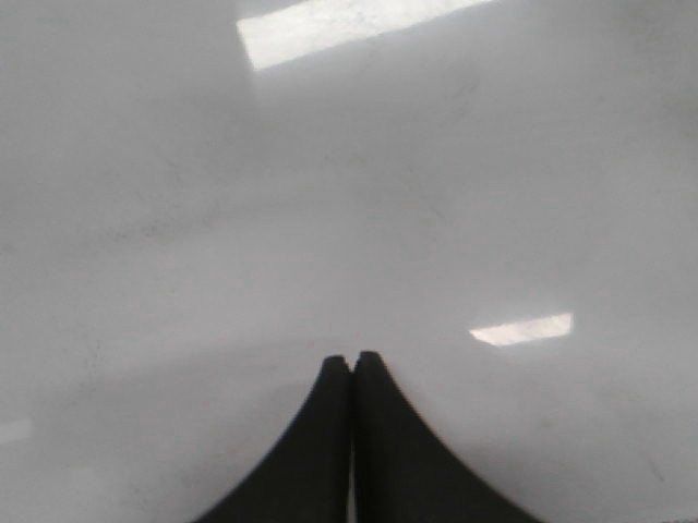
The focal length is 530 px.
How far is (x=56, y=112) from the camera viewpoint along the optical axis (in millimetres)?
154

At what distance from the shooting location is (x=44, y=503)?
15.7 cm

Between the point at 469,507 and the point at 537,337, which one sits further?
the point at 537,337

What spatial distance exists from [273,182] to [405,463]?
3.53 inches

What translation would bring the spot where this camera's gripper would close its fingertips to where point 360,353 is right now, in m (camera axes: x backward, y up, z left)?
(-0.022, 0.005, -0.001)

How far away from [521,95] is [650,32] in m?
0.033

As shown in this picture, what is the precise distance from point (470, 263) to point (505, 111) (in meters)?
0.039

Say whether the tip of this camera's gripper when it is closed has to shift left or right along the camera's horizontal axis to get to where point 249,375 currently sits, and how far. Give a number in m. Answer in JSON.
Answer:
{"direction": "left", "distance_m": 0.029}

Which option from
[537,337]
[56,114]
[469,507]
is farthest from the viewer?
[56,114]

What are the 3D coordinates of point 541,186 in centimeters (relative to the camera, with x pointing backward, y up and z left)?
(-13.4, 1.6, -4.7)

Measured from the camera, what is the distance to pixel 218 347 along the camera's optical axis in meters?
0.146

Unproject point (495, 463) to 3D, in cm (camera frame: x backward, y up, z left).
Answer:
(-13.6, -5.4, -3.6)

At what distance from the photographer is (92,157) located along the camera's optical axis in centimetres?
15.2

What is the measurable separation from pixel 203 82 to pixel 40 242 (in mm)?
66

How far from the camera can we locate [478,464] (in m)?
0.135

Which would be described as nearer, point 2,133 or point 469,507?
point 469,507

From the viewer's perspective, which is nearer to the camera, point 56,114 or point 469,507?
point 469,507

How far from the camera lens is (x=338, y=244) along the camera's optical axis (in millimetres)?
141

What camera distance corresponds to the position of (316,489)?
0.068 m

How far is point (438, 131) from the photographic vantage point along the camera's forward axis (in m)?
0.137

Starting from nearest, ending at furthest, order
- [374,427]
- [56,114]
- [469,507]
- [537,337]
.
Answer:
[469,507], [374,427], [537,337], [56,114]

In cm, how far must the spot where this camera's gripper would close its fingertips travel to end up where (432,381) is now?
2.8

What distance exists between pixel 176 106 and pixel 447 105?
0.074 meters

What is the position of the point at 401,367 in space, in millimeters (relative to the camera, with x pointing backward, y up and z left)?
(-139, -31, -13)

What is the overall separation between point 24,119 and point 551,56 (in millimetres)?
146

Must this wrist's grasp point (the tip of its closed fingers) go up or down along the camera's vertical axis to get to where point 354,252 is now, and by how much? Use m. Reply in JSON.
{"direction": "up", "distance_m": 0.031}

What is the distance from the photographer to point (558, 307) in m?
0.133
